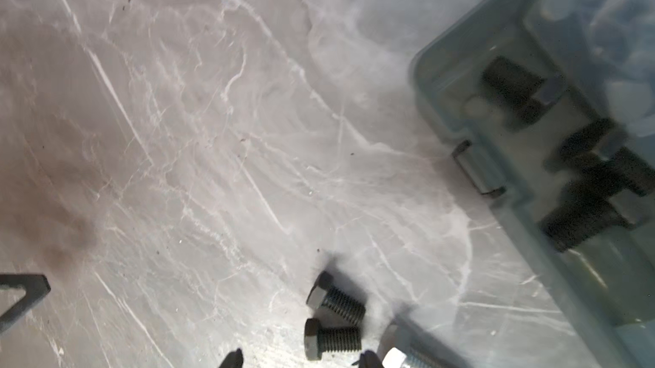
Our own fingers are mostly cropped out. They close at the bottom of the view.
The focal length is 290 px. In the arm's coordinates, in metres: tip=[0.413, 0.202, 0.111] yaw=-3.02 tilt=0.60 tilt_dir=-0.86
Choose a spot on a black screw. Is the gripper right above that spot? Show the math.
Black screw: pixel (327, 296)
Going straight down, the gripper lands at: (346, 294)
Gap right in the image ≈ -0.011 m
Gap up in the image ≈ -0.001 m
Image right, in the arm's axes = (cos(yaw), sin(yaw)) = (cos(-3.02), sin(-3.02)) = (-0.993, -0.121)
Image up, in the arm's axes = (-sin(yaw), cos(yaw)) = (0.121, -0.993)
Move = gap right × image right + gap up × image up = -0.011 × (-0.993, -0.121) + (-0.001) × (0.121, -0.993) = (0.011, 0.002) m
Target = tip + move = (0.413, 0.202) + (0.011, 0.002) = (0.424, 0.204) m
Distance to move = √(0.011² + 0.002²) = 0.011 m
Lined up (within 0.02 m)? 0.011 < 0.02, so yes
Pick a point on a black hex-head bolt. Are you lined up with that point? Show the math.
Black hex-head bolt: pixel (322, 340)
Going straight down, the gripper lands at: (346, 294)
Gap right in the image ≈ -0.014 m
Gap up in the image ≈ -0.026 m
Image right, in the arm's axes = (cos(yaw), sin(yaw)) = (cos(-3.02), sin(-3.02)) = (-0.993, -0.121)
Image up, in the arm's axes = (-sin(yaw), cos(yaw)) = (0.121, -0.993)
Move = gap right × image right + gap up × image up = -0.014 × (-0.993, -0.121) + (-0.026) × (0.121, -0.993) = (0.011, 0.028) m
Target = tip + move = (0.413, 0.202) + (0.011, 0.028) = (0.424, 0.230) m
Distance to move = √(0.011² + 0.028²) = 0.030 m
Lined up (within 0.02 m)? 0.030 ≥ 0.02, so no
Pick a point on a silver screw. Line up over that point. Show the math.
Silver screw: pixel (407, 360)
Going straight down, the gripper lands at: (346, 294)
Gap right in the image ≈ 0.034 m
Gap up in the image ≈ -0.028 m
Image right, in the arm's axes = (cos(yaw), sin(yaw)) = (cos(-3.02), sin(-3.02)) = (-0.993, -0.121)
Image up, in the arm's axes = (-sin(yaw), cos(yaw)) = (0.121, -0.993)
Move = gap right × image right + gap up × image up = 0.034 × (-0.993, -0.121) + (-0.028) × (0.121, -0.993) = (-0.037, 0.024) m
Target = tip + move = (0.413, 0.202) + (-0.037, 0.024) = (0.376, 0.226) m
Distance to move = √((-0.037)² + 0.024²) = 0.044 m
Lined up to begin with (within 0.02 m)? 0.044 ≥ 0.02, so no
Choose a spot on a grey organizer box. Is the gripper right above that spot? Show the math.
Grey organizer box: pixel (574, 18)
Going straight down, the gripper lands at: (346, 294)
Gap right in the image ≈ 0.105 m
Gap up in the image ≈ 0.127 m
Image right, in the arm's axes = (cos(yaw), sin(yaw)) = (cos(-3.02), sin(-3.02)) = (-0.993, -0.121)
Image up, in the arm's axes = (-sin(yaw), cos(yaw)) = (0.121, -0.993)
Move = gap right × image right + gap up × image up = 0.105 × (-0.993, -0.121) + 0.127 × (0.121, -0.993) = (-0.089, -0.139) m
Target = tip + move = (0.413, 0.202) + (-0.089, -0.139) = (0.324, 0.063) m
Distance to move = √((-0.089)² + (-0.139)²) = 0.165 m
Lined up (within 0.02 m)? 0.165 ≥ 0.02, so no
